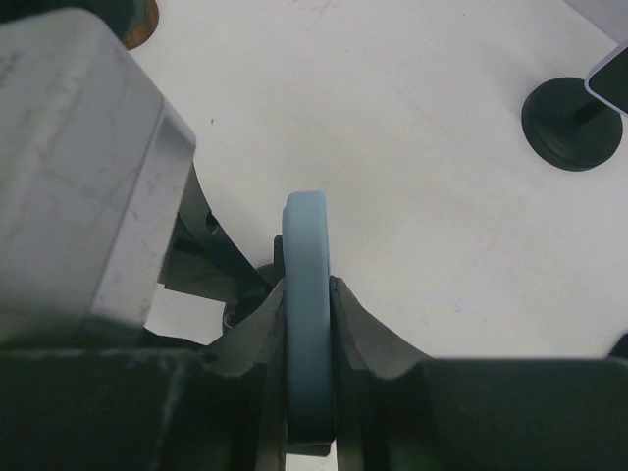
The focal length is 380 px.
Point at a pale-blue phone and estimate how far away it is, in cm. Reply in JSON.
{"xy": [306, 295], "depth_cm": 10.8}
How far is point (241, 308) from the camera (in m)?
0.175
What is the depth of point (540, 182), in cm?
42.0
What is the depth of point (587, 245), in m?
0.408
